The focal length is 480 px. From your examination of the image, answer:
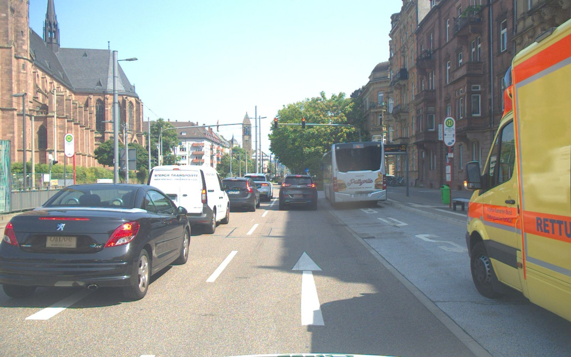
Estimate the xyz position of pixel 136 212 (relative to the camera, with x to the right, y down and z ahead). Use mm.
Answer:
(-1882, 430, 5886)

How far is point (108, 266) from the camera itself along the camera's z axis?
5.57 m

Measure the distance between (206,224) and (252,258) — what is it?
12.4ft

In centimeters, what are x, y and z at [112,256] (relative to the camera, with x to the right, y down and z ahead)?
(-208, 91, 562)

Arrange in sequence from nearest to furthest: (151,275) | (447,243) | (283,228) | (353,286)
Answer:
(151,275)
(353,286)
(447,243)
(283,228)

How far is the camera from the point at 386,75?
7718cm

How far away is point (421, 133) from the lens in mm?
44965

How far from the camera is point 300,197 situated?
22.2m

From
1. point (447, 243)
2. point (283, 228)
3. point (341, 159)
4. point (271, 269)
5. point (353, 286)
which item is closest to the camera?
point (353, 286)

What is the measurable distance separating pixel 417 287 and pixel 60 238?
15.5ft

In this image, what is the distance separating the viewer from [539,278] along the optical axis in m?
4.49

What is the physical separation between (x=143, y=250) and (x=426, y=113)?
41.5m

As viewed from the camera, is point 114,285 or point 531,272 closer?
point 531,272

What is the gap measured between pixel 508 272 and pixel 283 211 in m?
16.5

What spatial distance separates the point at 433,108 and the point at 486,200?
40.3 m

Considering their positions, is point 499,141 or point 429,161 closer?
point 499,141

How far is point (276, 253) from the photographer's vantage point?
9.82 m

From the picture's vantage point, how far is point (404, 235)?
12.3 metres

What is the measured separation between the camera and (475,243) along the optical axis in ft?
21.7

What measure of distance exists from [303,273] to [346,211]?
44.9 feet

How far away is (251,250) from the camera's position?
33.5 ft

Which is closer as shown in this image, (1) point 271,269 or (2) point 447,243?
(1) point 271,269

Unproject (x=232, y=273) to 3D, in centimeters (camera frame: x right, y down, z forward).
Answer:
(-92, 150, 770)
